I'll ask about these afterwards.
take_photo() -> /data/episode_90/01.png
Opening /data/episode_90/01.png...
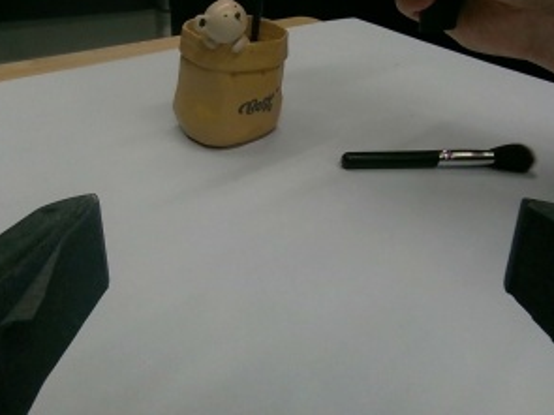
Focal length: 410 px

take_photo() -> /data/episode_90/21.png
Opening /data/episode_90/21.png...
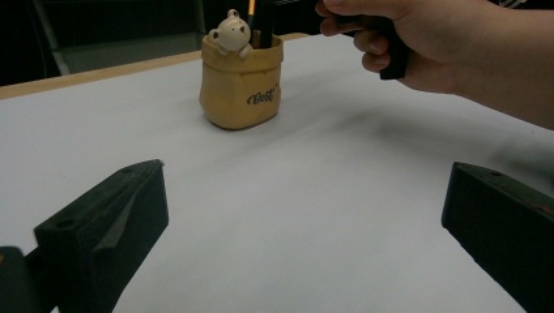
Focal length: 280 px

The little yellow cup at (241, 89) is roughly 7.2 cm across.
